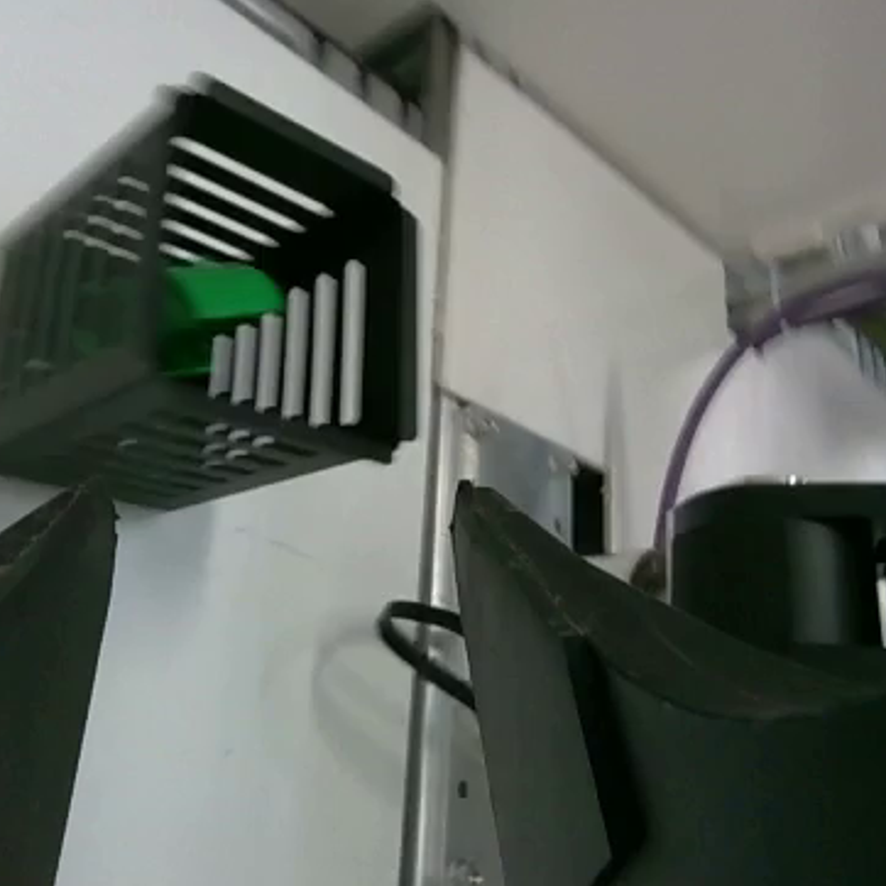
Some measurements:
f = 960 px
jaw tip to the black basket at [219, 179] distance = 138 millimetres
